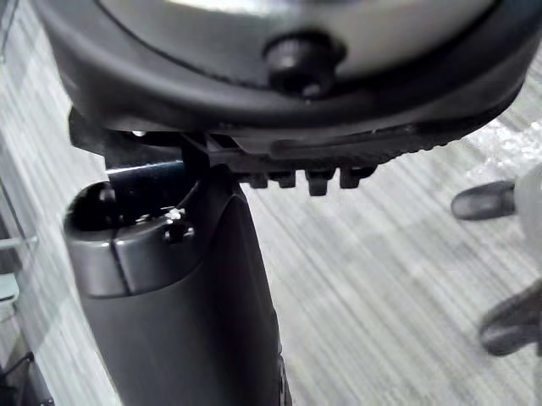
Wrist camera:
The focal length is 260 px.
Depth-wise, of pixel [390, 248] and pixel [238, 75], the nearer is pixel [238, 75].
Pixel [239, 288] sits 66 millimetres from the camera.
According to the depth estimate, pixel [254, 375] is 68 millimetres from the camera.
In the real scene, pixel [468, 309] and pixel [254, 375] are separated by 710 millimetres, point to point.
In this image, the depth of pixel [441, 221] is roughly 573 millimetres.
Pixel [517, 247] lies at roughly 525 millimetres from the camera.
